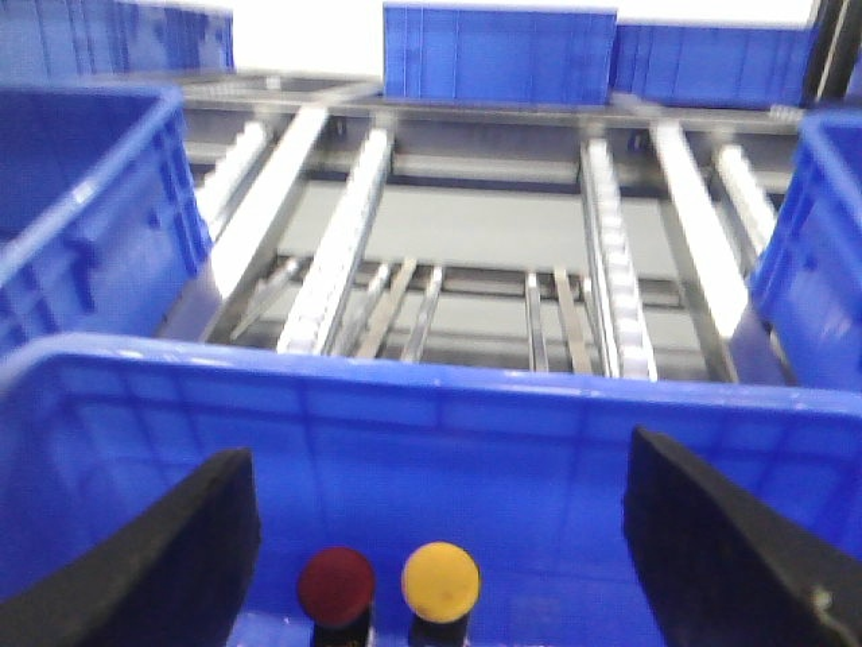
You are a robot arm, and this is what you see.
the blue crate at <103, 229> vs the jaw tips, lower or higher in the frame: Higher.
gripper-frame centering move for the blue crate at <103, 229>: 23.2 centimeters to the left / 4.2 centimeters down.
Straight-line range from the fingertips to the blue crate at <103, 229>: 42.9 centimeters.
